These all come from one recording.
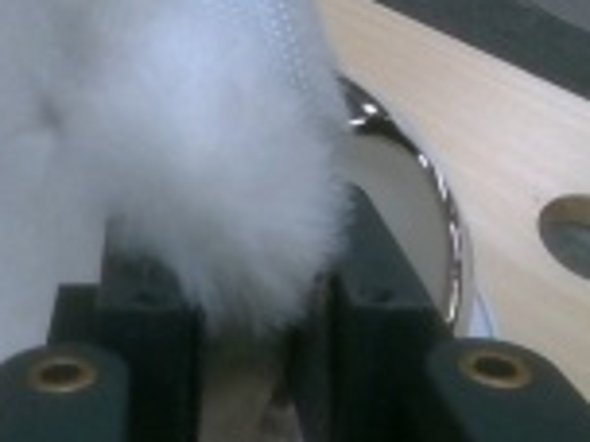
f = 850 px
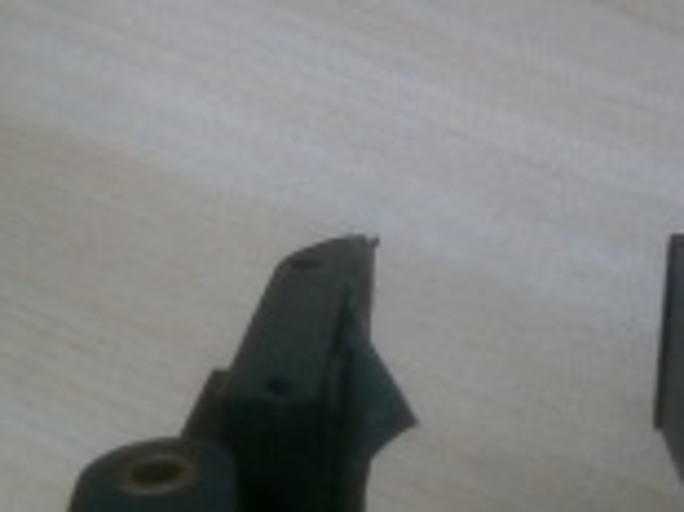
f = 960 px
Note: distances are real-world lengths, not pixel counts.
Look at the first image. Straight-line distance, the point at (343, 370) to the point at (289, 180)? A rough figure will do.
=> 20 mm
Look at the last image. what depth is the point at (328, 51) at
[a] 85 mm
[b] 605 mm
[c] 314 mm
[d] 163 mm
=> [d] 163 mm
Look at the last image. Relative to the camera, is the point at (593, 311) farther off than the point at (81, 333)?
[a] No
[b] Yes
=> [a] No
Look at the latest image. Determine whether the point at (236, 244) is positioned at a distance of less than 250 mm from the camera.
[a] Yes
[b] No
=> [a] Yes
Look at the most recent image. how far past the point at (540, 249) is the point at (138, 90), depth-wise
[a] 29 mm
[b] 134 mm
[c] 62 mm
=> [a] 29 mm
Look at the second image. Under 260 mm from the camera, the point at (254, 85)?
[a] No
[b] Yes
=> [b] Yes
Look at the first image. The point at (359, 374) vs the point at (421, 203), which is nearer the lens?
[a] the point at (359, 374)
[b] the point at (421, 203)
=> [a] the point at (359, 374)
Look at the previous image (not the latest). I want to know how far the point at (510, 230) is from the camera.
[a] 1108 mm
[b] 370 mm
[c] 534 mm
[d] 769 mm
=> [b] 370 mm
